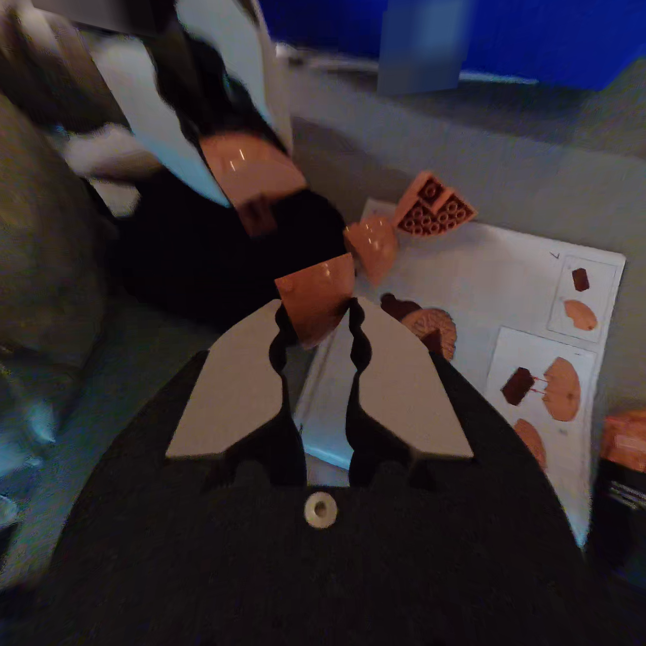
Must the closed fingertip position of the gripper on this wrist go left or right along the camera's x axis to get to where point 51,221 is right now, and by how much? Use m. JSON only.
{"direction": "left", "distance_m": 0.185}

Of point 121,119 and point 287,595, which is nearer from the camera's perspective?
point 287,595

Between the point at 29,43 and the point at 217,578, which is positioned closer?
the point at 217,578

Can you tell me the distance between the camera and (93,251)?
0.225m

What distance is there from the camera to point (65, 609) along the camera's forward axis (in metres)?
0.041

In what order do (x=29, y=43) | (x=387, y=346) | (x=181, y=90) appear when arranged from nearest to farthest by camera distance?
(x=387, y=346)
(x=181, y=90)
(x=29, y=43)

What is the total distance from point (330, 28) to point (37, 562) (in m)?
0.468

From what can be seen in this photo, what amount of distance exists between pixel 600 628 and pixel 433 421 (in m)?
0.038

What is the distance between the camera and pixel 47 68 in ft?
0.663

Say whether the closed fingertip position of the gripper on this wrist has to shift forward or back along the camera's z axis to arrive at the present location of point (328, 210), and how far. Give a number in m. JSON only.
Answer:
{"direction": "forward", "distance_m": 0.061}

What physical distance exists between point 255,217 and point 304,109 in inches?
6.46

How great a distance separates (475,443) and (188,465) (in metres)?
0.066

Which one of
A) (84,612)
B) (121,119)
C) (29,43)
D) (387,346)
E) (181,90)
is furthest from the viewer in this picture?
(29,43)

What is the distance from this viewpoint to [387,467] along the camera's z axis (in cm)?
5.9

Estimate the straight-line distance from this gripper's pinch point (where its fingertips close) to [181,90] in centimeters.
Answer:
15.9

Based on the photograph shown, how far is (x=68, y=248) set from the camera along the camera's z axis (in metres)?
0.199

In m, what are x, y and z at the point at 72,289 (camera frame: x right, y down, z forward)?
(-0.189, -0.026, 0.204)

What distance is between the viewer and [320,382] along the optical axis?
195 mm

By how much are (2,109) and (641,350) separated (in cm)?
43.6

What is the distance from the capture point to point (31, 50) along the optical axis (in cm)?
19.6

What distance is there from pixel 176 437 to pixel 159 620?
1.31 inches

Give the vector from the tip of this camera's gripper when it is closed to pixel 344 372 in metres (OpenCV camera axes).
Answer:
(0.017, 0.046, 0.050)

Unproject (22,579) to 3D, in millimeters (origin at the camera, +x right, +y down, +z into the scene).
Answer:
(-226, 193, 203)

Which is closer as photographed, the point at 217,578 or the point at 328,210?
the point at 217,578

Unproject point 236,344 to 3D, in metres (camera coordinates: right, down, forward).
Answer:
(-0.030, 0.007, 0.095)

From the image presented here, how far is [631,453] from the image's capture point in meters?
0.147

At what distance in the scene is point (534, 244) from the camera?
0.627ft
